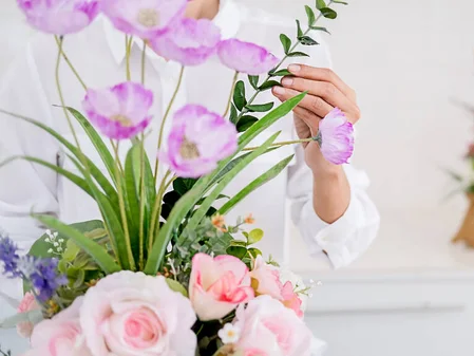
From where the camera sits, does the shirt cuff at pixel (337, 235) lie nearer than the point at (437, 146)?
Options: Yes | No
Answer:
Yes
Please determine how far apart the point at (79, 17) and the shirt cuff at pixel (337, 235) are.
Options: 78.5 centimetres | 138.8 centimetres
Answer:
78.5 centimetres
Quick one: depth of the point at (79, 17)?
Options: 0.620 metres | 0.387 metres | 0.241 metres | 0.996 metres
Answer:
0.996 metres
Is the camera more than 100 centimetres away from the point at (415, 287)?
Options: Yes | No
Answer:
Yes
